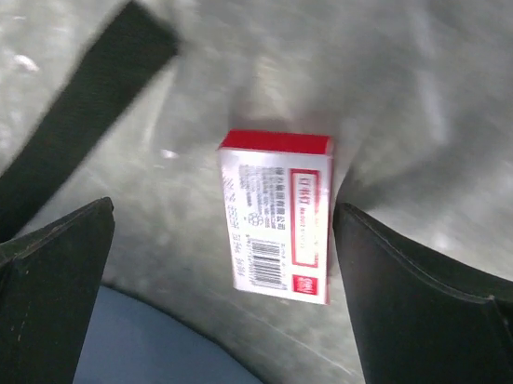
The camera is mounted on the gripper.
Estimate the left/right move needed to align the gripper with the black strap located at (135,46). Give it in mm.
Looks like 30 mm left.
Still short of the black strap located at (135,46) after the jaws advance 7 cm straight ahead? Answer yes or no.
no
